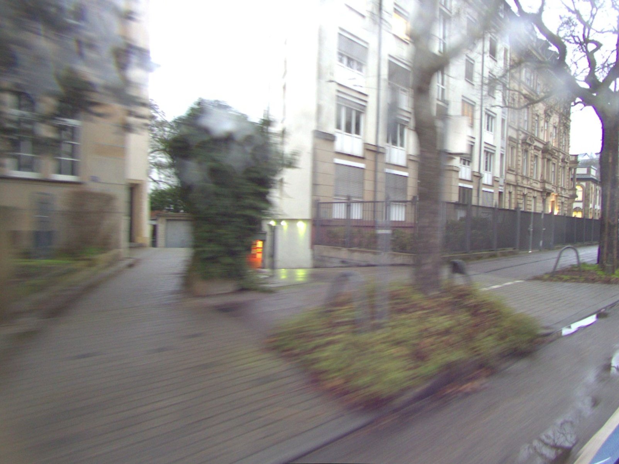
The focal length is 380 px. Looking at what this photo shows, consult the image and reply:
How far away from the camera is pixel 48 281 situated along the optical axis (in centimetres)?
622

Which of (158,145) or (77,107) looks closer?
(77,107)

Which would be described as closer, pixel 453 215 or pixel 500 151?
pixel 453 215

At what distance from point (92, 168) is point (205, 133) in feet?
21.0

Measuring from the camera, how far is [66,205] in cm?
898

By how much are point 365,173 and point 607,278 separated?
10850 mm

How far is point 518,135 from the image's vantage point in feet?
105

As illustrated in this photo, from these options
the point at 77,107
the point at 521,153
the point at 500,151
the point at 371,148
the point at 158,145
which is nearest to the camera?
the point at 77,107

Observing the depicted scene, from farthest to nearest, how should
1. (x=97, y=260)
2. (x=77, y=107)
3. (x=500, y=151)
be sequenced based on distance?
(x=500, y=151)
(x=97, y=260)
(x=77, y=107)

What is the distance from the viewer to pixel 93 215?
9218mm

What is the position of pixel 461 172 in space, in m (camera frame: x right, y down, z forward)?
(10.35, -3.91, 25.61)

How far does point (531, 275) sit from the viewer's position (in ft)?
33.5

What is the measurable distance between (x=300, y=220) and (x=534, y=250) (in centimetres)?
1141

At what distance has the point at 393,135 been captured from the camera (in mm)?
4055

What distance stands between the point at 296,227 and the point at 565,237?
16.2 m

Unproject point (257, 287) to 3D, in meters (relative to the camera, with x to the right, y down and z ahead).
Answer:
(-0.95, 0.98, 7.17)

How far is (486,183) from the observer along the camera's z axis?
27.7 m

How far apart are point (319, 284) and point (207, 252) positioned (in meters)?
2.55

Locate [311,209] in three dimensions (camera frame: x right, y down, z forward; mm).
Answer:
(112, -923, 16636)

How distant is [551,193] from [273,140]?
4005 centimetres

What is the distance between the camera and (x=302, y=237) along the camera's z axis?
18.6 m

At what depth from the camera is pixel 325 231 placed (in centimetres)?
1649

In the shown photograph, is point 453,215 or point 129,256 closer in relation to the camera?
point 129,256
